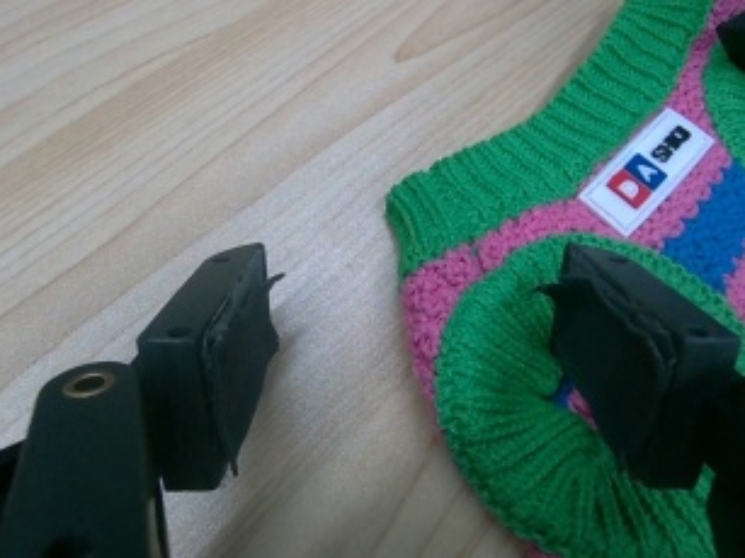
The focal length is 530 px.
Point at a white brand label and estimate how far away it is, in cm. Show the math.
Position in the image: (632, 188)
Opposite edges: (625, 149), (670, 193)
Size in the image = √((670 - 625)² + (193 - 149)²) = 63 px
Actual size ≈ 1.4 cm
Depth = focal length · actual size / size in the image = 530 · 1.4 / 63 = 11.8 cm
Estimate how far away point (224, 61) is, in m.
0.139
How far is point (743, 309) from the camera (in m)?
0.108
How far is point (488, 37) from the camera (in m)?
0.149
